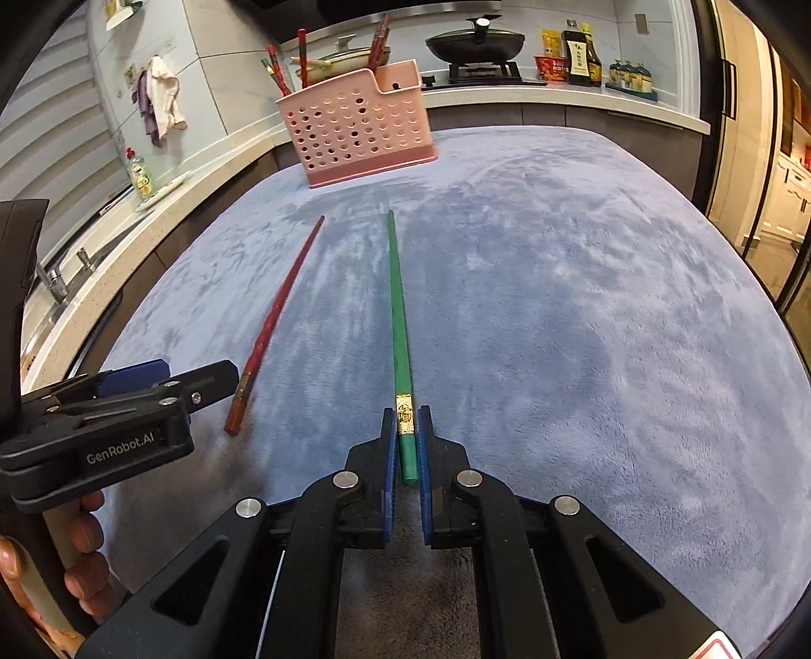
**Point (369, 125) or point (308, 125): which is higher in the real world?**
point (308, 125)

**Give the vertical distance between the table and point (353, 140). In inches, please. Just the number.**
2.0

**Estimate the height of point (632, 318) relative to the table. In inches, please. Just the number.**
0.0

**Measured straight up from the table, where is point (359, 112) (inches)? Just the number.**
3.4

